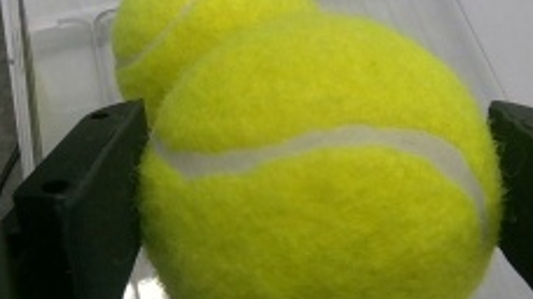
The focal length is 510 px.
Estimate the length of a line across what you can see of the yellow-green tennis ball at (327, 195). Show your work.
Physical span ≈ 6.4 cm
Edges: (141, 195), (499, 195)
Apparent span = 499 − 141 = 358 px
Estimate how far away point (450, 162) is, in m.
0.082
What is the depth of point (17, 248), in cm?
7.7
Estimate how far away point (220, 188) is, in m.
0.083
